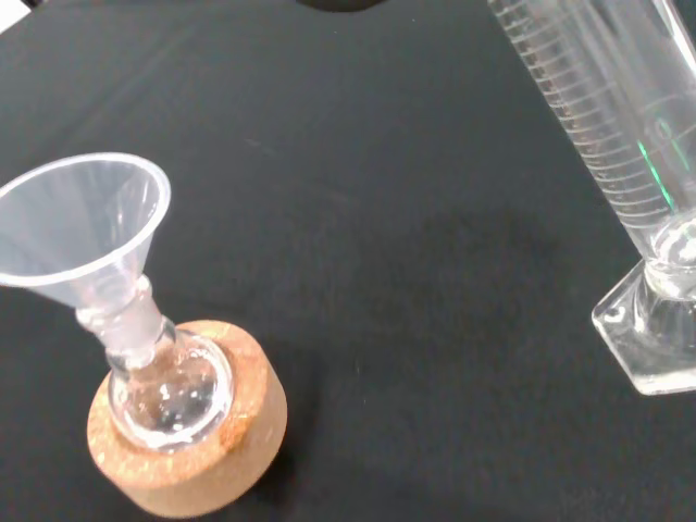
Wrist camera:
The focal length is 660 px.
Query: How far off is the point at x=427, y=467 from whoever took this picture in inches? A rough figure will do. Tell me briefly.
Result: Depth: 11 inches.
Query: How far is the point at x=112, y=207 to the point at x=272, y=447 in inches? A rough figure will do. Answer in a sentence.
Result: I'd say 5 inches.
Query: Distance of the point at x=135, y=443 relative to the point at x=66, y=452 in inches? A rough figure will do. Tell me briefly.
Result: Around 3 inches, point to point.
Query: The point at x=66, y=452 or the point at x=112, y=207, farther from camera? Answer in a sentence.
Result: The point at x=66, y=452 is more distant.
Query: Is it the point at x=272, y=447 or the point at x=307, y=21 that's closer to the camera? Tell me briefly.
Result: Closer: the point at x=272, y=447
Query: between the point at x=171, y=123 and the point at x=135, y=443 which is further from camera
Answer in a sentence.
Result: The point at x=171, y=123, it's more distant.
